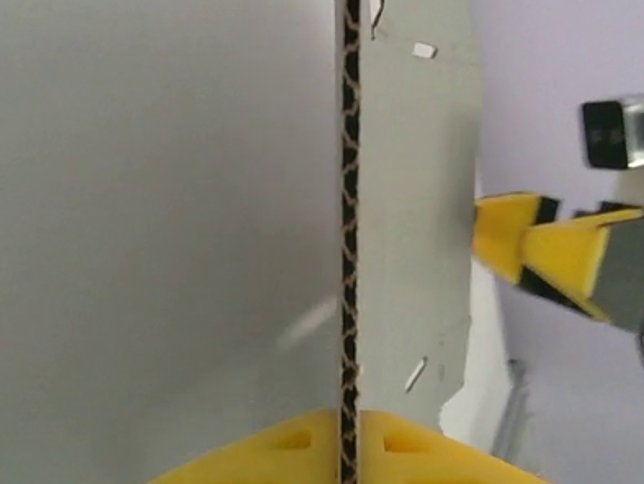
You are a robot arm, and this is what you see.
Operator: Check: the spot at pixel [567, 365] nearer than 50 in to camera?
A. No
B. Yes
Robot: B.
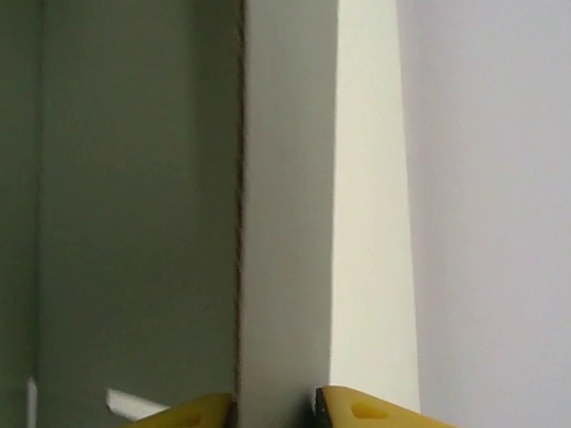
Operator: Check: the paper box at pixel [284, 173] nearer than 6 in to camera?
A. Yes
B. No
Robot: A.
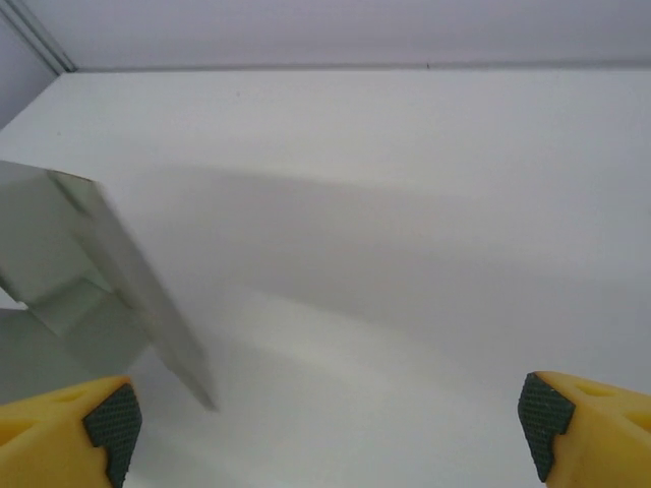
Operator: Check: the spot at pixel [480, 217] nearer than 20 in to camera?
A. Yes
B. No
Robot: A.
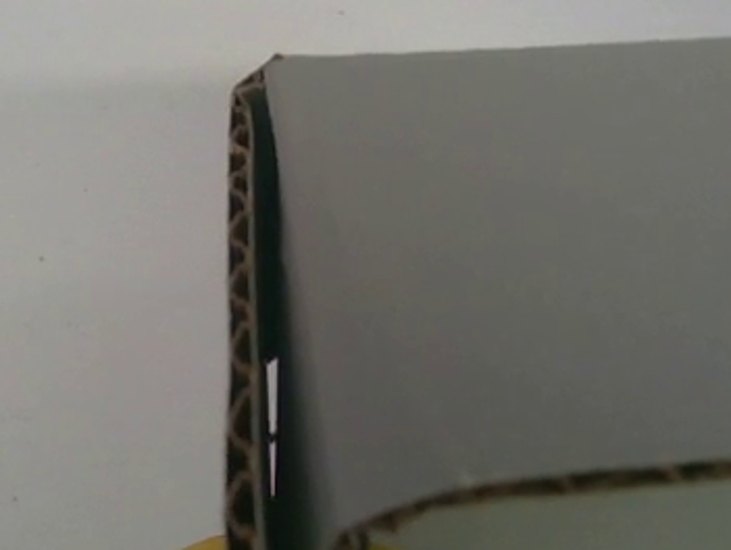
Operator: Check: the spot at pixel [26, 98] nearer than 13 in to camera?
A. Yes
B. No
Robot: A.
